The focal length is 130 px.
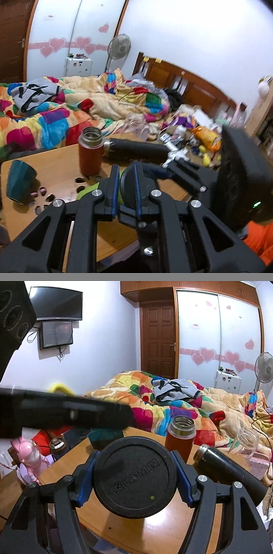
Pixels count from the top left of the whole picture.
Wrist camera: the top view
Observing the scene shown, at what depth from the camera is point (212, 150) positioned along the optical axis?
2.642 ft

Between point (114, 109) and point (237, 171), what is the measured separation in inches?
29.35

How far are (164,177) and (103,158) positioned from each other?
26.2 cm

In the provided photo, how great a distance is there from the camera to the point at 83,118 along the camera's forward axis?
0.610 metres

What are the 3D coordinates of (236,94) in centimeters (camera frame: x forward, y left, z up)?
(90.4, -95.1, 39.2)

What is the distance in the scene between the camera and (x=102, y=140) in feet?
0.908

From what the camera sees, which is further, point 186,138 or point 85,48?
point 85,48

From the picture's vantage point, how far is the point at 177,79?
1.331m

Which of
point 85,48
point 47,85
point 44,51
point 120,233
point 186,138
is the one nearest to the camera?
point 120,233

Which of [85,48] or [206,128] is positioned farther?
[85,48]

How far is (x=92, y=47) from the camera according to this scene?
1728 mm

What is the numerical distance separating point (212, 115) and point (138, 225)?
1.318 meters

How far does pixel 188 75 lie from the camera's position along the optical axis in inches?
46.83

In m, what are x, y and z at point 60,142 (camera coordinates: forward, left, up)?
(0.502, 0.335, -0.026)

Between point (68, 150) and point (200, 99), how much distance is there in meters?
1.273

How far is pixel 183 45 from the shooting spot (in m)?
1.129

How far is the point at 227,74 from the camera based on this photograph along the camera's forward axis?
0.909 metres
